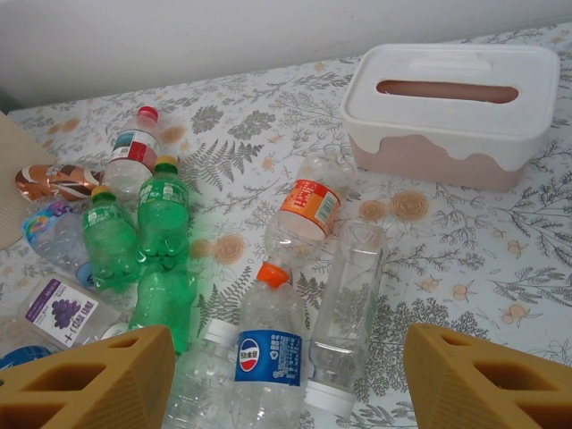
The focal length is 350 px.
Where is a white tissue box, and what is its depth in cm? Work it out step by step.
Position in the image: (448, 108)
Endpoints: (344, 98), (552, 123)
Apparent size = sqrt((552 - 344)**2 + (123 - 98)**2) = 209 px
Real size ~ 18.8 cm
Depth = focal length * real size / apparent size = 350 * 18.8 / 209 = 31.5 cm
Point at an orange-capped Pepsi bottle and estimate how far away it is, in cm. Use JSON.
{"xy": [265, 344], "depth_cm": 29.7}
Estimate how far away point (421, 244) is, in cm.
36.3
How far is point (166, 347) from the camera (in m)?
0.090
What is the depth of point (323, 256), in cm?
39.0
